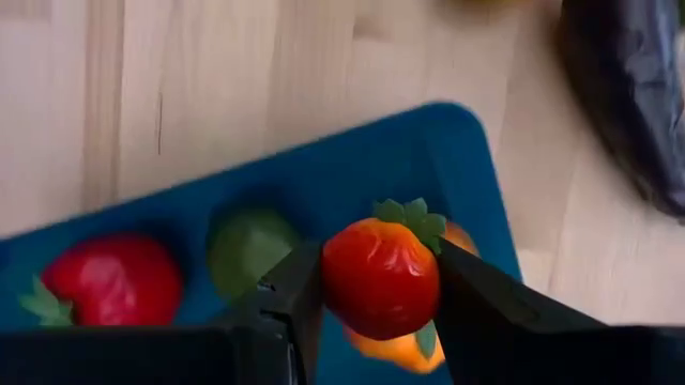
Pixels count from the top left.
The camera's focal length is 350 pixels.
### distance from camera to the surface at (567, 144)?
20.6 centimetres

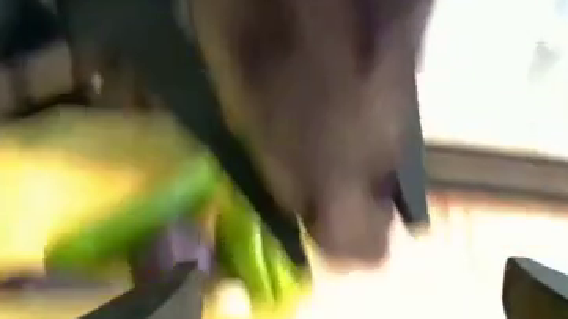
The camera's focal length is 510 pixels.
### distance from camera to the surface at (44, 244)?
43.6 centimetres

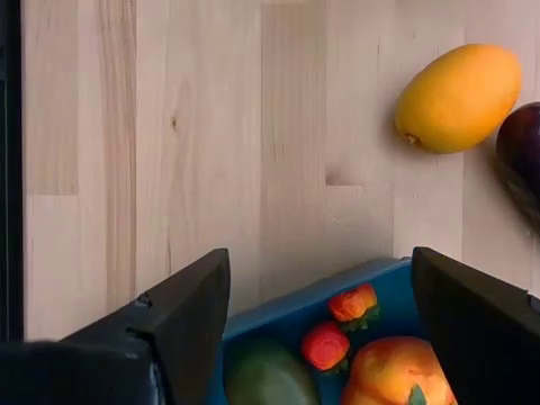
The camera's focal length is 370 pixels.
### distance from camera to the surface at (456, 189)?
24.5 centimetres

